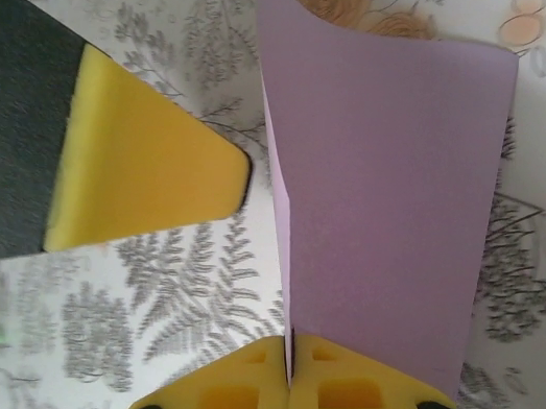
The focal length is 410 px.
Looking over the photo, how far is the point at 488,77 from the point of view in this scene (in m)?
0.129

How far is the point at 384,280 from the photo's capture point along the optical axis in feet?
0.421

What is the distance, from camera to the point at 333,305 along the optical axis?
5.09 inches

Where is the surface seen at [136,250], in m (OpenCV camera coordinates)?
(-0.072, 0.024, 0.216)

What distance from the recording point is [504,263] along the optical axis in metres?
0.118

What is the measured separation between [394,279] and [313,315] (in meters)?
0.028

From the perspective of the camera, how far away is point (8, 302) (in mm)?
285

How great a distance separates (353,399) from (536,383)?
0.069m

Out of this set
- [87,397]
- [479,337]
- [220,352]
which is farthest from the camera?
[87,397]

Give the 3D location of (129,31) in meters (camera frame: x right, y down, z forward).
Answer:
(-0.093, -0.112, 0.265)

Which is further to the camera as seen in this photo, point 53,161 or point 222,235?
point 222,235

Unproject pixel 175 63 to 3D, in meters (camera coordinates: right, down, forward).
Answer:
(-0.055, -0.080, 0.230)

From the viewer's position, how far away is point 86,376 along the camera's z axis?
0.722 feet

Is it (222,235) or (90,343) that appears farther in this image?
(90,343)

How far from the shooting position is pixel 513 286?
0.381ft

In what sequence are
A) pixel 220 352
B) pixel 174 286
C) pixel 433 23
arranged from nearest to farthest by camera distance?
1. pixel 433 23
2. pixel 220 352
3. pixel 174 286

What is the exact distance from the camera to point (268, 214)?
0.172 m

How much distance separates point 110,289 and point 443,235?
175 mm

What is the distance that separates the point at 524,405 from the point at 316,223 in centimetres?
7.8

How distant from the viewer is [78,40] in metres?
0.067

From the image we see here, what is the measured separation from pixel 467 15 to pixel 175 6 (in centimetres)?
16.9

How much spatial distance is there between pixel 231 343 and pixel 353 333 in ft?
0.206

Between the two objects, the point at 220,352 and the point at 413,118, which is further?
the point at 220,352
